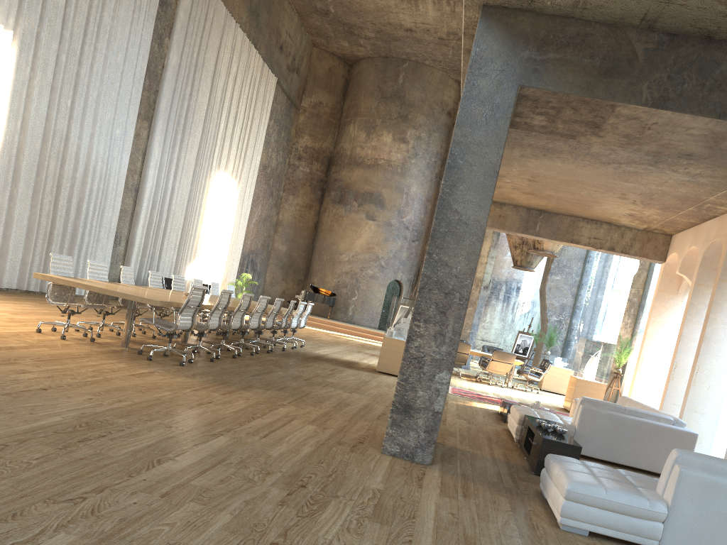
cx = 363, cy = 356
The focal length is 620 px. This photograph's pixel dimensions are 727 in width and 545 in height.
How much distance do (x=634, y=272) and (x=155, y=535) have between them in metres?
41.4

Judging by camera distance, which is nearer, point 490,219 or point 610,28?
point 610,28

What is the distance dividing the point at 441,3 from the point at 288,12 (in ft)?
19.4

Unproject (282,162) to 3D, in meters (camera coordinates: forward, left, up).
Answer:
(26.18, 3.41, 8.14)

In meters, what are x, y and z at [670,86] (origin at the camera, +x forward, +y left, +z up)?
(4.96, -2.44, 2.15)

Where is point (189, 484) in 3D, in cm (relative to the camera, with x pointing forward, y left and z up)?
(361, 100, -74)

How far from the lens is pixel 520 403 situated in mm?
9886

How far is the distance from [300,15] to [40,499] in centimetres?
2521

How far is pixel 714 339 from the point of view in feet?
31.3

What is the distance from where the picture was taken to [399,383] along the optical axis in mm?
5396

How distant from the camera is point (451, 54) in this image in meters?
24.5

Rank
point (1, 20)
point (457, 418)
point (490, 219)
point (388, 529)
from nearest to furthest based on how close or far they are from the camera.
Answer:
1. point (388, 529)
2. point (457, 418)
3. point (1, 20)
4. point (490, 219)

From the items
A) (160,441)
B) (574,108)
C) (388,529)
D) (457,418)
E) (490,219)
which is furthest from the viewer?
(490,219)

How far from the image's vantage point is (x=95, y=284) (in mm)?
7822

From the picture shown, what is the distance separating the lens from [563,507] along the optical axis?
4304mm

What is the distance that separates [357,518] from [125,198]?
548 inches

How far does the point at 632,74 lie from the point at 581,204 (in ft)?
21.4

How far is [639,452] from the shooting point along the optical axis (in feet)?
24.2

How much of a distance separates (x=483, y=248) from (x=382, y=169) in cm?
920

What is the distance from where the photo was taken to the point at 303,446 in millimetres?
5072

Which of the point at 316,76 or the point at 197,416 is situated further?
the point at 316,76

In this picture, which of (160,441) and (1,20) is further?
(1,20)

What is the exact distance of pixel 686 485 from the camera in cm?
419
